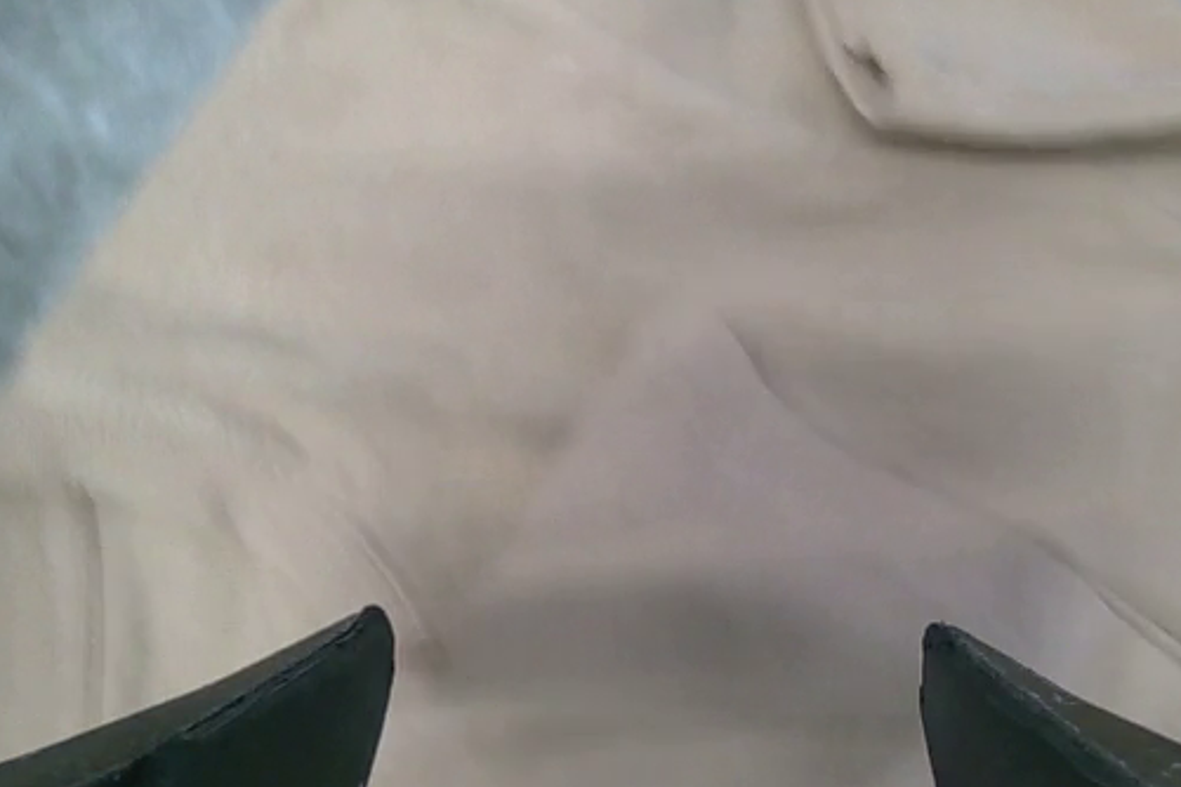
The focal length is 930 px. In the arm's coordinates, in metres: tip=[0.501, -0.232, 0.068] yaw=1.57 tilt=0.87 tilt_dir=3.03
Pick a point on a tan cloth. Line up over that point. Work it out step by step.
Tan cloth: at (564, 331)
Spot straight below the gripper: (631, 607)
Offset right in the image ~ -0.015 m
Offset up in the image ~ 0.059 m
Image right, in the arm's axes = (cos(yaw), sin(yaw)) = (cos(1.57), sin(1.57)) = (0.001, 1.000)
Image up, in the arm's axes = (-sin(yaw), cos(yaw)) = (-1.000, 0.001)
Move = offset right * image right + offset up * image up = -0.015 * (0.001, 1.000) + 0.059 * (-1.000, 0.001) = (-0.059, -0.015) m
Goal = tip + move = (0.501, -0.232) + (-0.059, -0.015) = (0.442, -0.247) m
Distance to move = sqrt((-0.059)**2 + (-0.015)**2) = 0.061 m
Already lined up (within 0.02 m)? 0.061 >= 0.02, so no
